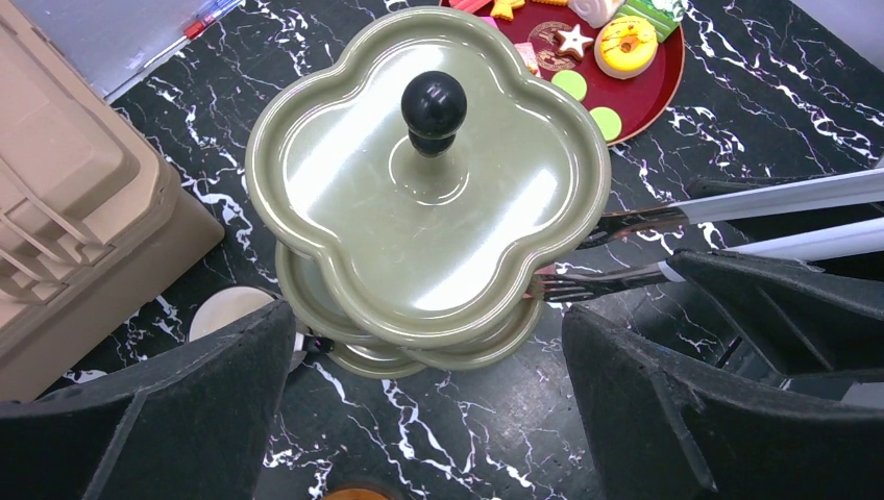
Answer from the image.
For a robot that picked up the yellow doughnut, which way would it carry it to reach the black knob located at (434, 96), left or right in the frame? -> left
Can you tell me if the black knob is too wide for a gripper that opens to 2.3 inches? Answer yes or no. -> no
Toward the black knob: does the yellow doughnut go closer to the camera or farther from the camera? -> closer
